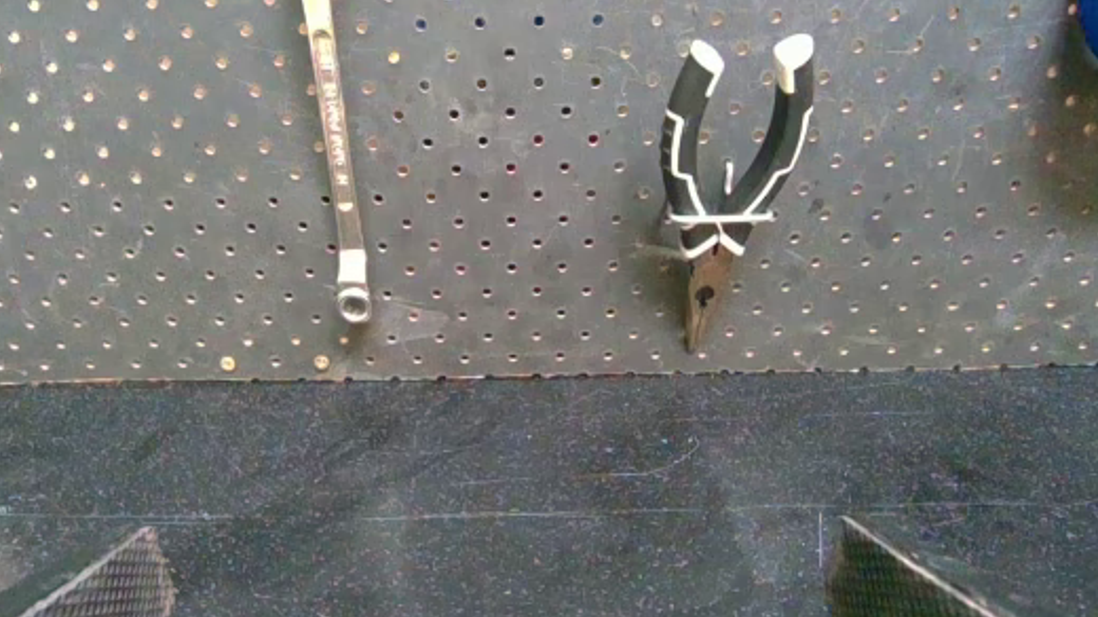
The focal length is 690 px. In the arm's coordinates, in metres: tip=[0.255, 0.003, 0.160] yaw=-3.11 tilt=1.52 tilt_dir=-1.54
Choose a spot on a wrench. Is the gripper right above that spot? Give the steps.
Wrench: at (332, 119)
Spot straight below the gripper: below the picture
Error right in the picture ≈ -0.080 m
Error up in the picture ≈ 0.234 m
Picture right, in the arm's axes = (cos(yaw), sin(yaw)) = (cos(-3.11), sin(-3.11)) = (-1.000, -0.032)
Picture up, in the arm's axes = (-sin(yaw), cos(yaw)) = (0.032, -1.000)
Move = error right × picture right + error up × picture up = -0.080 × (-1.000, -0.032) + 0.234 × (0.032, -1.000) = (0.087, -0.231) m
New position = tip + move = (0.255, 0.003) + (0.087, -0.231) = (0.342, -0.228) m
Length of the move = √(0.087² + (-0.231)²) = 0.247 m
Lined up (within 0.02 m)? 0.247 ≥ 0.02, so no
